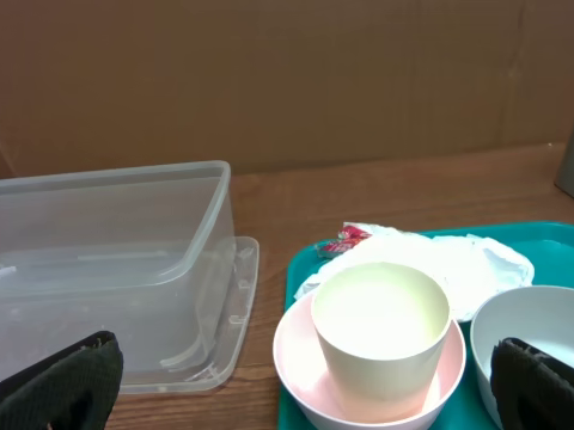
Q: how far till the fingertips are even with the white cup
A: approx. 0.118 m
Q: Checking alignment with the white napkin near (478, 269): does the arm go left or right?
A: right
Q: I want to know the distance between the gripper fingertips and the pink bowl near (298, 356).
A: approx. 0.164 m
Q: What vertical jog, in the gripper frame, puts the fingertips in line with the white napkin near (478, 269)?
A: down 0.115 m
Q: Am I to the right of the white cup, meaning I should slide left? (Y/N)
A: N
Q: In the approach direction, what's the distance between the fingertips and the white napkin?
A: approx. 0.209 m
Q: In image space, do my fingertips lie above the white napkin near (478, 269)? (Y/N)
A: N
